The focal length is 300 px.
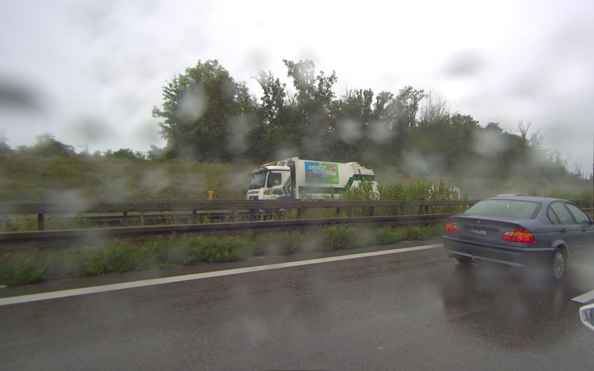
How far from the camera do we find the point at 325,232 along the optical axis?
7.80 m

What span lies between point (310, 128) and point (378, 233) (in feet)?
180

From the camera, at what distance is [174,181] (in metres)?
31.0

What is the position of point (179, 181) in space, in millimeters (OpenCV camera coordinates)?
(-12289, -620, 31208)

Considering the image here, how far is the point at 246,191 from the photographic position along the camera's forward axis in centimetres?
3292

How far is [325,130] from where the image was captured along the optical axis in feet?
235

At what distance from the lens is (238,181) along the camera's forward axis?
34566 millimetres

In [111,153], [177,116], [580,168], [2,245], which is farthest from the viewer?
[177,116]

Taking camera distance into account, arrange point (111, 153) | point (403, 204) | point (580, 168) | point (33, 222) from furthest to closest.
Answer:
point (111, 153) > point (580, 168) > point (403, 204) > point (33, 222)

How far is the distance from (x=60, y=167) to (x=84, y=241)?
28181 millimetres

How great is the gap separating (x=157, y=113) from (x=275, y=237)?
43.7m

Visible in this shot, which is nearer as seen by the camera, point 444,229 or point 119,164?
point 444,229

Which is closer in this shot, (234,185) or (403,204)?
(403,204)

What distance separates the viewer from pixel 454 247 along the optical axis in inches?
206

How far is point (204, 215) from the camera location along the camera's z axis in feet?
28.4

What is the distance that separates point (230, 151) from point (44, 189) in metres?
29.7

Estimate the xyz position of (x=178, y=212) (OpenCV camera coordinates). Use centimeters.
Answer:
(-355, 71, 893)

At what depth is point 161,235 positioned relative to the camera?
19.9 feet

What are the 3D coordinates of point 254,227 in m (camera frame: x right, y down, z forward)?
(-1.05, 0.88, 7.11)

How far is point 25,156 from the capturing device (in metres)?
28.7

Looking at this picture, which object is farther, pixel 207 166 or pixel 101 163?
pixel 207 166

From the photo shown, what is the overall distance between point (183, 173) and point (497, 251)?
3245 centimetres

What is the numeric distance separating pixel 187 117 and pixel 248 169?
511 inches
